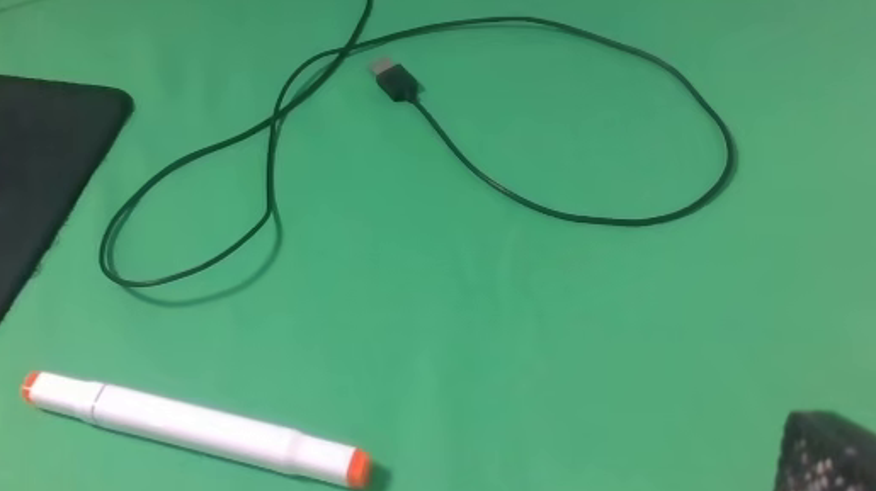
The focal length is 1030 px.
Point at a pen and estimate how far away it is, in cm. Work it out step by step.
Pixel: (193, 428)
Edge pixels: (21, 386), (373, 472)
Apparent size = √((373 - 21)² + (472 - 386)²) = 362 px
Actual size ≈ 15.5 cm
Depth = focal length × actual size / apparent size = 1030 × 15.5 / 362 = 44.1 cm
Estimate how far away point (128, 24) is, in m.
0.64
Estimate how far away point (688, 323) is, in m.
0.43
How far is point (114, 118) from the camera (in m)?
0.58
